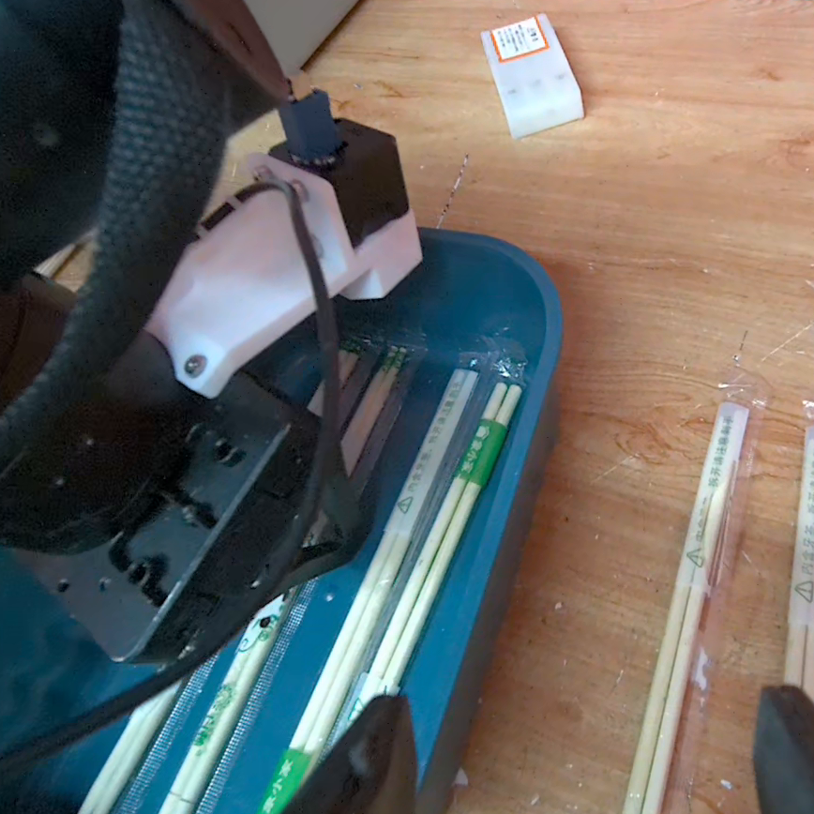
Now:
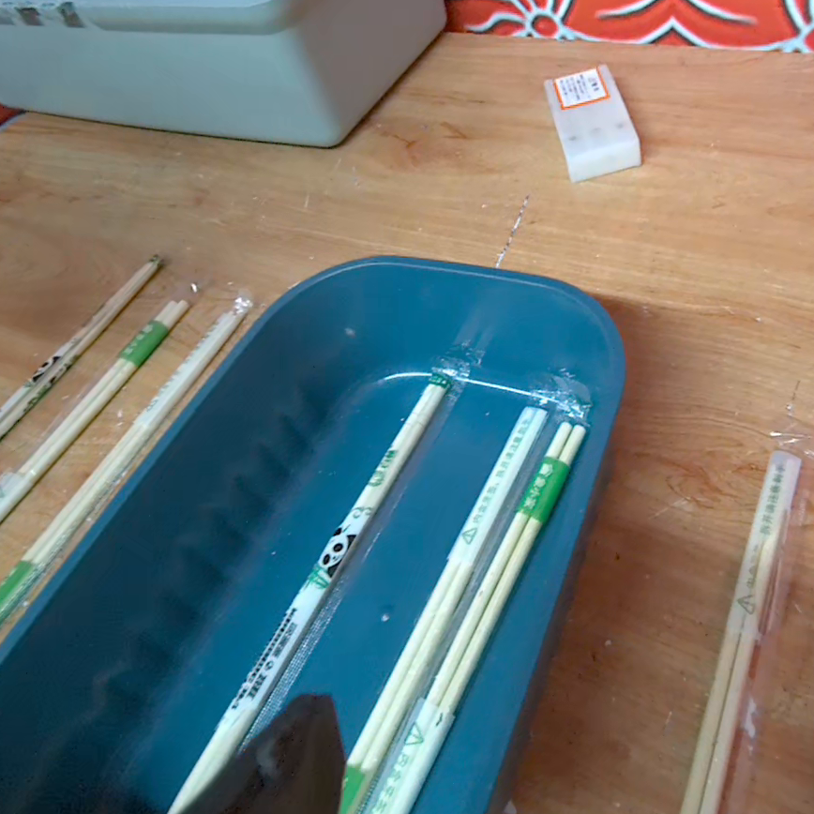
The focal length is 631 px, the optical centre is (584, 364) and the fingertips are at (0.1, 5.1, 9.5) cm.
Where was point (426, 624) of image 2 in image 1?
[365, 597]
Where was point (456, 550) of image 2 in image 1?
[392, 521]
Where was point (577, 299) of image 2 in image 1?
[516, 258]
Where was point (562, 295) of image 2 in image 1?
[501, 255]
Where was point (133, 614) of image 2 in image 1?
[42, 608]
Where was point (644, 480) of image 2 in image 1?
[592, 440]
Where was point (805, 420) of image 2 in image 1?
[752, 370]
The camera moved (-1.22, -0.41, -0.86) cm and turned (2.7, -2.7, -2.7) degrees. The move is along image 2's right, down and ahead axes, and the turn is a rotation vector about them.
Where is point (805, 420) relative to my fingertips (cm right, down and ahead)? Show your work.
In image 1: (752, 370)
Lens distortion: small
Without the rotation = (752, 370) rotated by (-2.7, 2.7, 2.7) degrees = (783, 409)
Shift in x = 783 - 805 = -22 px
Pixels from centre = 783 - 584 = 199 px
Depth = (focal length × move right - pixels from centre × move ahead) / shift = (631 × (-1.22) - 199 × (-0.86)) / (-22) = (-769.82 - (-171.14)) / (-22) = -598.68 / (-22) = 27.2 cm
Right of the camera = (x - centre x) × depth / focal length = (805 - 584) × 27.2 / 631 = 9.5 cm
Down from the camera = (y - centre y) × depth / focal length = (420 - 364) × 27.2 / 631 = 2.4 cm
From the fingertips = (right, down, depth) - fingertips = (9.5, 2.4, 27.2) - (0.1, 5.1, 9.5) = (9.4, -2.7, 17.7) cm
Between the fingers? no
